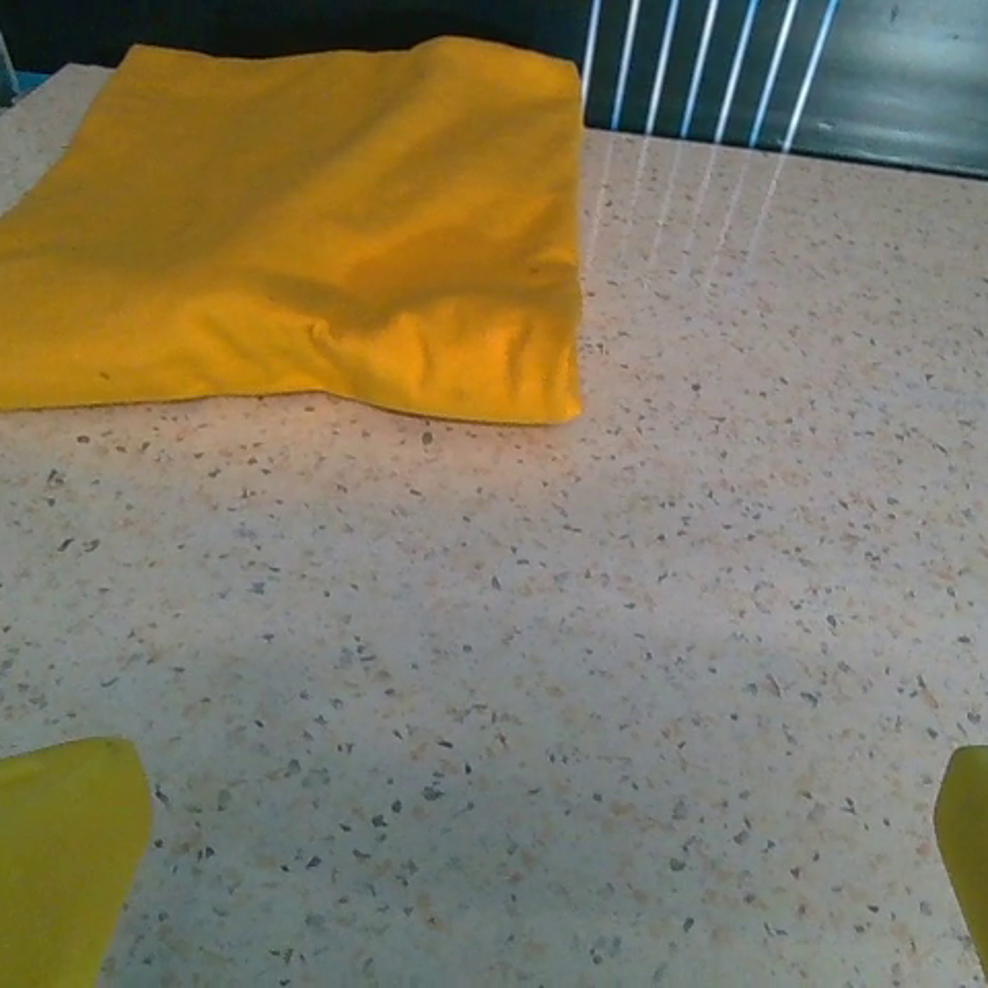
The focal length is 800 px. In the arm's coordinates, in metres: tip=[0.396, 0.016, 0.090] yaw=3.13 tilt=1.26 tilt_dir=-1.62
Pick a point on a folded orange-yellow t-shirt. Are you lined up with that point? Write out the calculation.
Folded orange-yellow t-shirt: at (283, 227)
Going straight down, the gripper lands at: (489, 973)
Offset right in the picture ≈ -0.075 m
Offset up in the picture ≈ 0.185 m
Picture right, in the arm's axes = (cos(yaw), sin(yaw)) = (cos(3.13), sin(3.13)) = (-1.000, 0.012)
Picture up, in the arm's axes = (-sin(yaw), cos(yaw)) = (-0.012, -1.000)
Move = offset right * picture right + offset up * picture up = -0.075 * (-1.000, 0.012) + 0.185 * (-0.012, -1.000) = (0.073, -0.186) m
New position = tip + move = (0.396, 0.016) + (0.073, -0.186) = (0.469, -0.170) m
Distance to move = sqrt(0.073^2 + (-0.186)^2) = 0.200 m
Lined up (within 0.02 m)? 0.200 >= 0.02, so no
